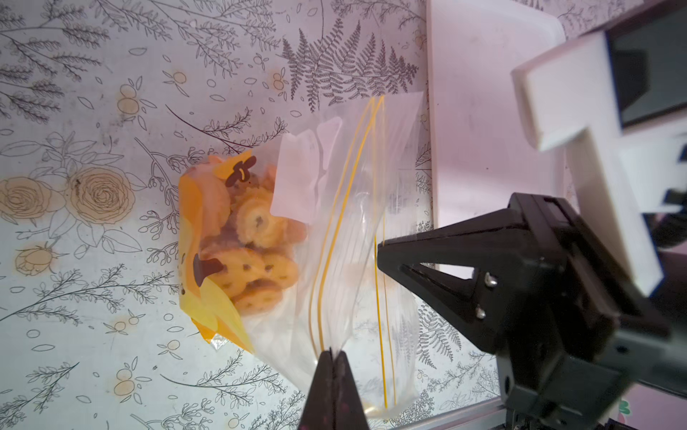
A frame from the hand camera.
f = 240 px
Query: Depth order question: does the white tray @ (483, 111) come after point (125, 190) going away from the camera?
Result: Yes.
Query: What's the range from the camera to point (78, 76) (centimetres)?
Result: 16.8 centimetres.
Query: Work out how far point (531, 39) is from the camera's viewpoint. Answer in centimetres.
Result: 34.8 centimetres.
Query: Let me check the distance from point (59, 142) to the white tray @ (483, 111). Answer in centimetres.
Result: 42.6 centimetres.
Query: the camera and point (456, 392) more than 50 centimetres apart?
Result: No.
